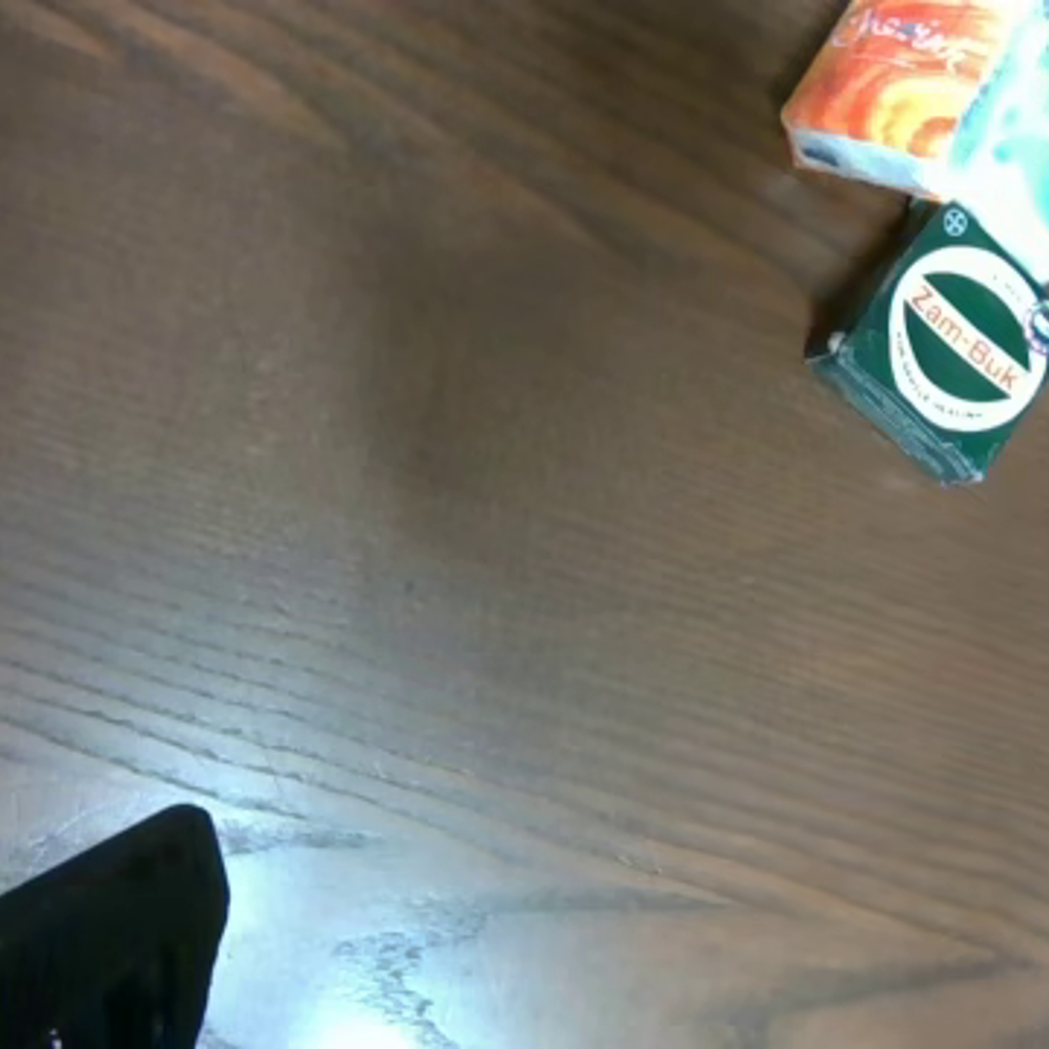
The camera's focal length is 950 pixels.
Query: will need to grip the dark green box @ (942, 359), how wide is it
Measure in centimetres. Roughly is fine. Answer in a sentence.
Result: It measures about 6 cm.
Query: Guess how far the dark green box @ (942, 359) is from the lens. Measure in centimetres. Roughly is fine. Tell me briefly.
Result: Estimated at 28 cm.
